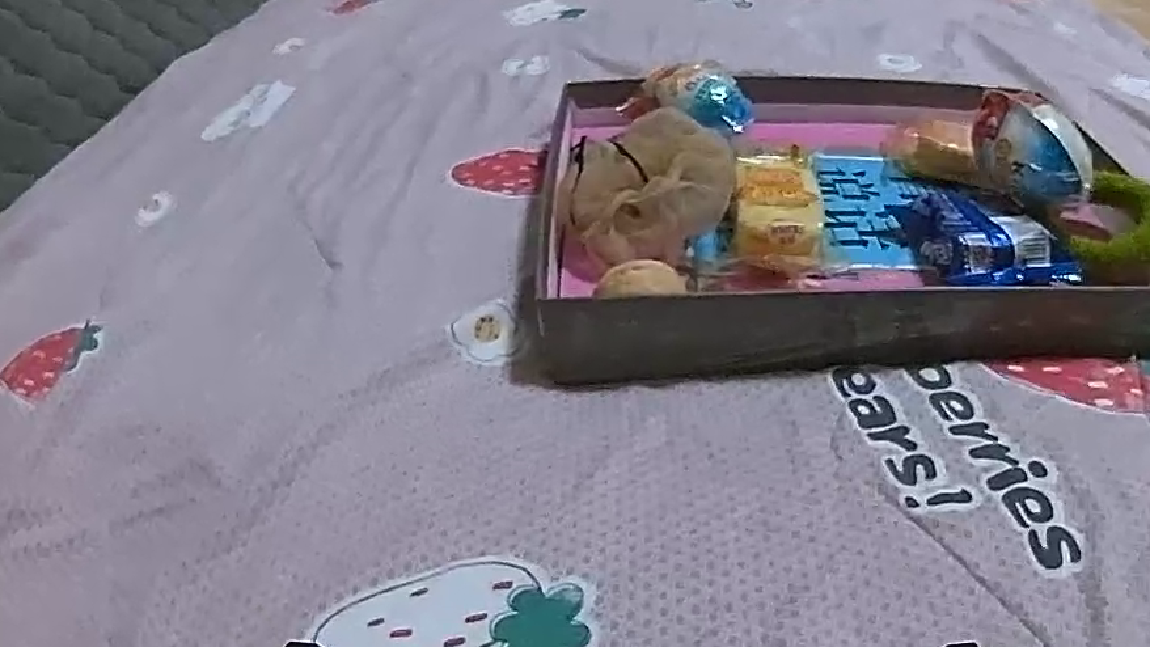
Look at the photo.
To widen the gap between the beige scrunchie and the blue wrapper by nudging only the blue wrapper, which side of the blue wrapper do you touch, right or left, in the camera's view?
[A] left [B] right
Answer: [A]
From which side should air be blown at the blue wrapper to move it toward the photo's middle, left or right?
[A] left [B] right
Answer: [B]
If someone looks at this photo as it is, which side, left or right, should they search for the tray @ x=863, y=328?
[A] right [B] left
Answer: [A]
